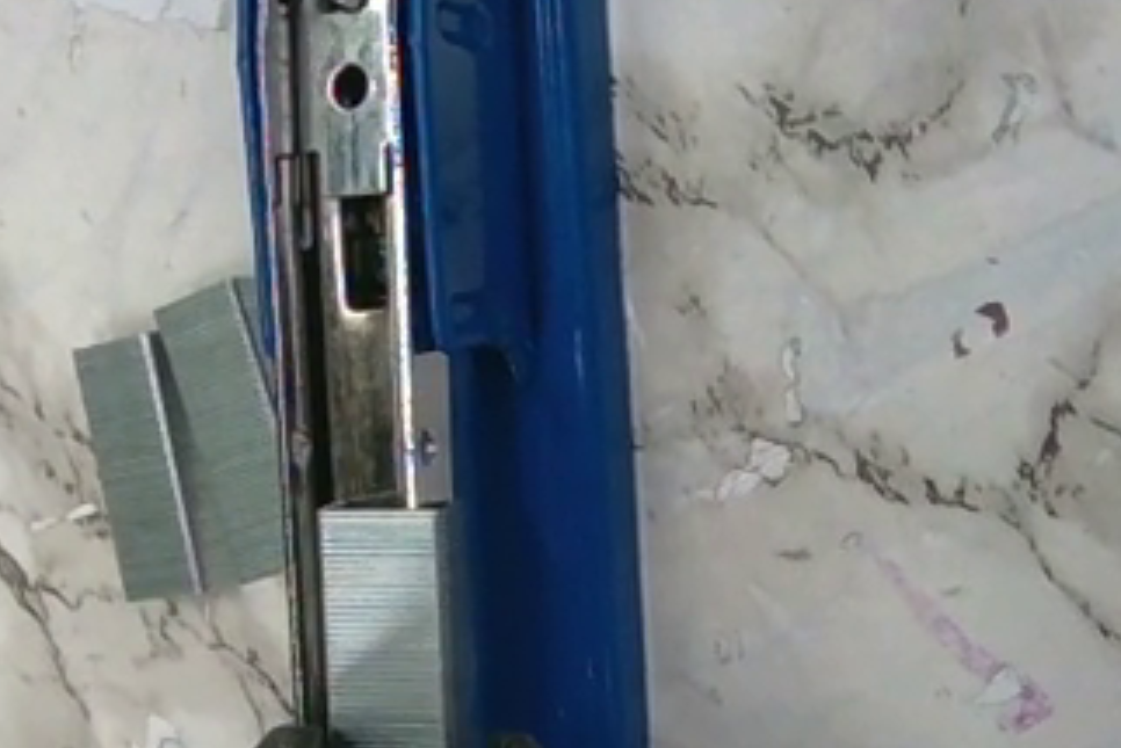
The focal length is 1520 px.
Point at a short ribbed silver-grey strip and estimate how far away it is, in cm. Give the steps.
Position in the image: (116, 367)
Opposite edges: (114, 343), (165, 596)
Apparent size = sqrt((165 - 114)**2 + (596 - 343)**2) = 258 px
Physical size ~ 3.2 cm
Distance from the camera = focal length * physical size / apparent size = 1520 * 3.2 / 258 = 18.9 cm
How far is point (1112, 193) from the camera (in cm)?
13.9
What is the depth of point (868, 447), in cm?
15.4
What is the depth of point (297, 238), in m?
0.146
